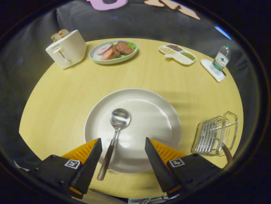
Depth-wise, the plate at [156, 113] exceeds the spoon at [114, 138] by 4.1 cm.
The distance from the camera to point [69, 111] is 23.0 cm.
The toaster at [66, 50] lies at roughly 23.7 cm from the camera.
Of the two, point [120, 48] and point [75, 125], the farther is point [120, 48].
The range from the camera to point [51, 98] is 25.6 cm.
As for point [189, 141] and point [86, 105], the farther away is point [86, 105].
